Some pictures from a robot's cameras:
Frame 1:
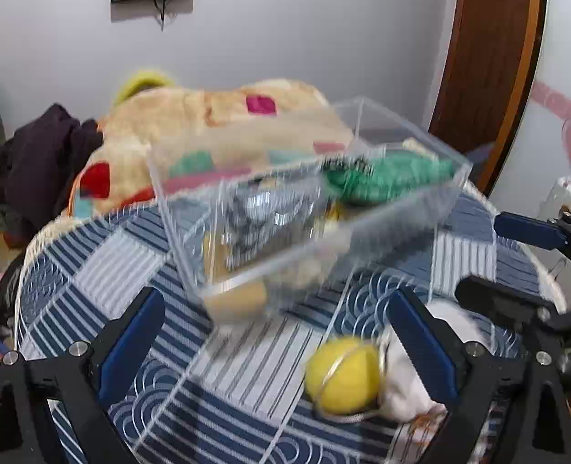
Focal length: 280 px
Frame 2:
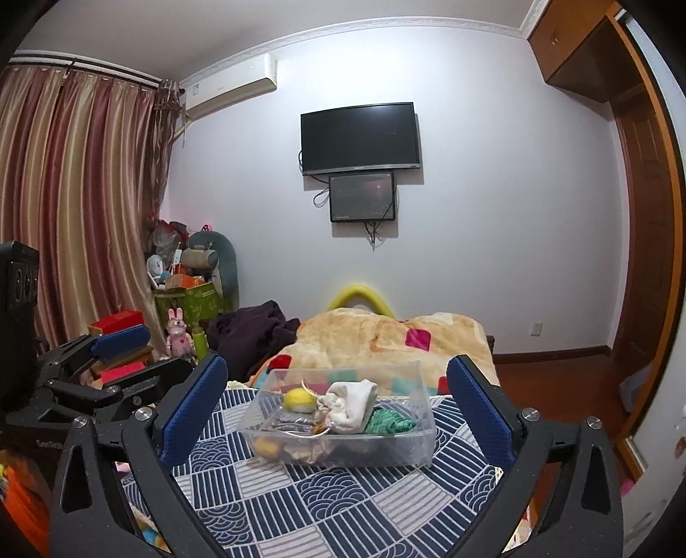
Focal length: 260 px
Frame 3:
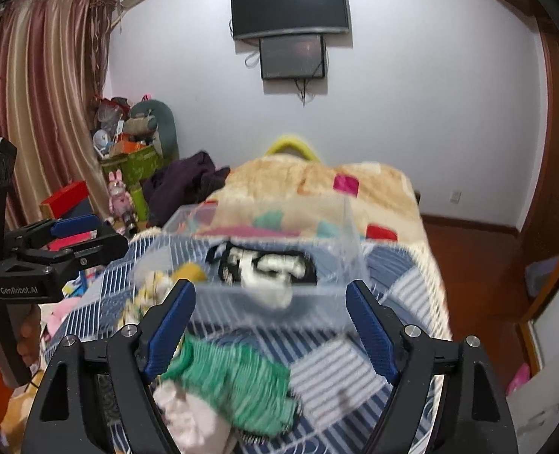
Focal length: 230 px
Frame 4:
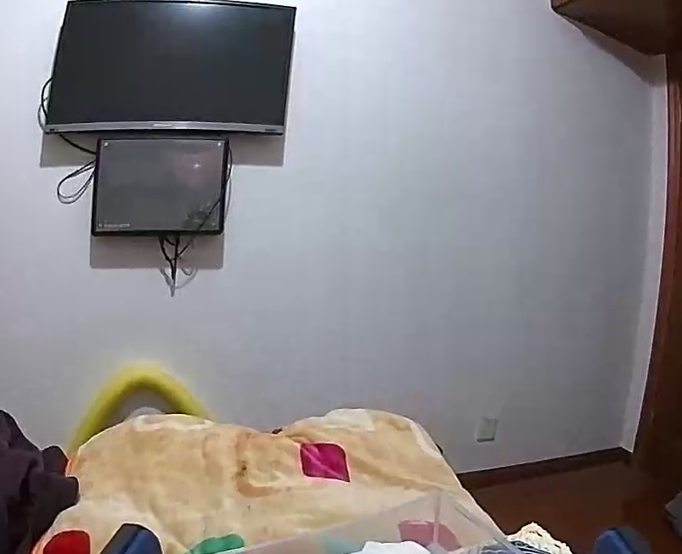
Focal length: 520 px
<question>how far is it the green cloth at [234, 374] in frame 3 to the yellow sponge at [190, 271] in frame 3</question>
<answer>about 6 in</answer>
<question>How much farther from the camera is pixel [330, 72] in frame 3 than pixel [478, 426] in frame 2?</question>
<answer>43 in</answer>
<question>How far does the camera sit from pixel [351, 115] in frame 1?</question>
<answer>about 12 in</answer>
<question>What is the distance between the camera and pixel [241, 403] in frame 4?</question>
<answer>about 64 in</answer>
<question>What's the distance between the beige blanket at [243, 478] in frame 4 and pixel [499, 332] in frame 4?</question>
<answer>about 55 in</answer>
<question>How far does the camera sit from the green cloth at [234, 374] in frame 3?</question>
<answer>about 6 in</answer>
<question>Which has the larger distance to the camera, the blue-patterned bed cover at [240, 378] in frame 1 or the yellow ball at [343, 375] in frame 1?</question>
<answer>the blue-patterned bed cover</answer>
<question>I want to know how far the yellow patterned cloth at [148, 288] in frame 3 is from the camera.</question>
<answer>about 8 in</answer>
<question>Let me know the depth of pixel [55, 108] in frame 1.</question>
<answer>about 20 in</answer>
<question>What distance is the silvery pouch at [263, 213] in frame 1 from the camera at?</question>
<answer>about 7 in</answer>
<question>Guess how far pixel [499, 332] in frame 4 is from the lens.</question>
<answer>about 76 in</answer>
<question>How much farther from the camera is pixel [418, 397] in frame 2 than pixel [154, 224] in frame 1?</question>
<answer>5 in</answer>
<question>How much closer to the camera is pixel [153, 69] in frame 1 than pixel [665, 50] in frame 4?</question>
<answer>35 in</answer>
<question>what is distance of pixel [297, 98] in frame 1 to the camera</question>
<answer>about 30 in</answer>
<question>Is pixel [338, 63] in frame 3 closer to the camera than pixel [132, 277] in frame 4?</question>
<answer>yes</answer>
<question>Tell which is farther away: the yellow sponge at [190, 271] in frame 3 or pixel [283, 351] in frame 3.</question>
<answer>the yellow sponge at [190, 271] in frame 3</answer>
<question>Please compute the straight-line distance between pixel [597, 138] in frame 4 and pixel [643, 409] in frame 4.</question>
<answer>about 50 in</answer>
